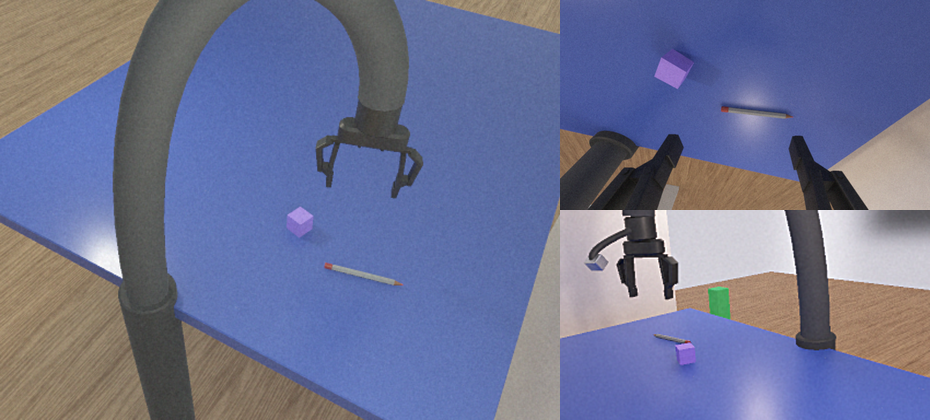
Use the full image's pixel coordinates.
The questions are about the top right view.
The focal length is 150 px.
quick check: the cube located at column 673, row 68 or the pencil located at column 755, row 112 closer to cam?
It's the cube.

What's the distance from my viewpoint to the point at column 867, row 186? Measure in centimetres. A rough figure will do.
Depth: 39 centimetres.

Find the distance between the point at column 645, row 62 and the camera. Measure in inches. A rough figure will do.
Depth: 9 inches.

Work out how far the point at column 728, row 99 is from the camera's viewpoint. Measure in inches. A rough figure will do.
It's about 10 inches away.

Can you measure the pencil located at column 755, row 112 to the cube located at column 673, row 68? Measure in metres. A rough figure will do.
~0.15 metres

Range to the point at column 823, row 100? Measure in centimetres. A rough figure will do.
Roughly 25 centimetres from the viewpoint.

